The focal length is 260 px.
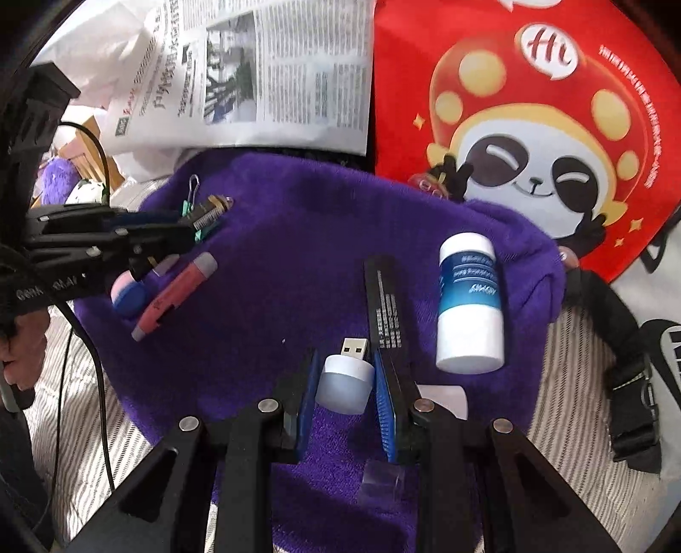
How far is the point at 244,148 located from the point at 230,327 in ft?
0.528

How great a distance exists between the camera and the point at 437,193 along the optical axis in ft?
0.552

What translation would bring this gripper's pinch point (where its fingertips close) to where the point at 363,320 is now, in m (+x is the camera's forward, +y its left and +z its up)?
(0.020, -0.009, 0.019)

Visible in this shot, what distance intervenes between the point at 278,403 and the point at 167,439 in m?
0.038

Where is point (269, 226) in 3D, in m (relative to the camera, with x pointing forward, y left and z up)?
(0.193, 0.060, 0.049)

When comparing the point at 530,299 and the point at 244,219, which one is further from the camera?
the point at 244,219

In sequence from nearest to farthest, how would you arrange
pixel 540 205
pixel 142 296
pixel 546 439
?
pixel 546 439 < pixel 540 205 < pixel 142 296

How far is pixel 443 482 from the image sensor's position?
1.74 inches

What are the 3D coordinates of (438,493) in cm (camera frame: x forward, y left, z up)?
(4.1, -2.0, -4.5)

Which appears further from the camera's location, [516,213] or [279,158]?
[279,158]

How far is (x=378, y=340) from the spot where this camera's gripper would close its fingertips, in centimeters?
1.9

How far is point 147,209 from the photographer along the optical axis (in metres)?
0.185

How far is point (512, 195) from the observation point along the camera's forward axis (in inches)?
5.30

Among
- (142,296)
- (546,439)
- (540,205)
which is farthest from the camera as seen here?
(142,296)

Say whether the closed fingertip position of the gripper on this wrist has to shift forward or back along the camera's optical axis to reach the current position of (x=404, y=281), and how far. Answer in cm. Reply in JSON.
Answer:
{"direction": "forward", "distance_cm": 2.8}

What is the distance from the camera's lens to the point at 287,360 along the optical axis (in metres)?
0.140

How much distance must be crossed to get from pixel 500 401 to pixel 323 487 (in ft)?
0.327

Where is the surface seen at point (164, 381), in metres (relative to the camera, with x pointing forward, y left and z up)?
(0.133, 0.119, -0.060)

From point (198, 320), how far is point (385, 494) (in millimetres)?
155

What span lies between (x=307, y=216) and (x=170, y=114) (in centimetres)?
17.5

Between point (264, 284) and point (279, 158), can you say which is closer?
point (264, 284)

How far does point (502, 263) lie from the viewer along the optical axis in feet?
0.472

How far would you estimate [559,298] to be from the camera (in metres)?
0.125

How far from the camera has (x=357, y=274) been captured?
0.166 meters

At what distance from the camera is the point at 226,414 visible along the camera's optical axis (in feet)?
0.407

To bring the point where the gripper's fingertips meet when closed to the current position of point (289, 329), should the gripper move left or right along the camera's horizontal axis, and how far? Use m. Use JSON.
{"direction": "left", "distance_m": 0.035}

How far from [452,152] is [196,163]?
23.8 cm
